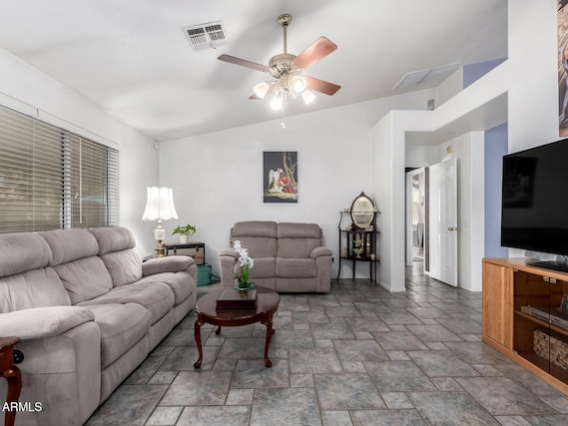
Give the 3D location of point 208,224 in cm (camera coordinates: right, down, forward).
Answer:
(-136, 21, 526)

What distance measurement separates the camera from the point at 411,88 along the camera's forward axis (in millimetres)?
4895

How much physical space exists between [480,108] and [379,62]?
1.31 meters

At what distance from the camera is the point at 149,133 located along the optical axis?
15.4 feet

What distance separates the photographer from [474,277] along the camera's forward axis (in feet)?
13.9

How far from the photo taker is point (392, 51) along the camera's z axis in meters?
3.40

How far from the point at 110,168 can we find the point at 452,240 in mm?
5045

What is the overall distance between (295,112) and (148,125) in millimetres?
2367

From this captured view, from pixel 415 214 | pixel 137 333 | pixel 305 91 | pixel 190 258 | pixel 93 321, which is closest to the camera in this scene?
pixel 93 321

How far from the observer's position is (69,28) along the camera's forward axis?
216cm

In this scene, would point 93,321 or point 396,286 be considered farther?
point 396,286

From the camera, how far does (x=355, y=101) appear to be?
5100 mm

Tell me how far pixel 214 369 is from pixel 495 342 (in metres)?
2.33

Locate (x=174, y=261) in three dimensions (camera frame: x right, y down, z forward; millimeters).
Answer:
(-1252, 557, 3364)

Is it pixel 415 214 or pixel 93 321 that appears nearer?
pixel 93 321

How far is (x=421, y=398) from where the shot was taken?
181 cm

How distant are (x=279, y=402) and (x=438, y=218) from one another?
4.19 meters

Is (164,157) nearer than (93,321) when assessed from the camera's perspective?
No

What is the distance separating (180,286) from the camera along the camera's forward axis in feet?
9.82

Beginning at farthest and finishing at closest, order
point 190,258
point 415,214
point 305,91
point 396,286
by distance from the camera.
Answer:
point 415,214 > point 396,286 > point 190,258 > point 305,91

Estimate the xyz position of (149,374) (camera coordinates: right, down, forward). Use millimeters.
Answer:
(-968, 1163, 2123)

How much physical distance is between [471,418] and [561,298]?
3.59 ft

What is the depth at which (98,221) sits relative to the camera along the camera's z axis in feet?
11.8
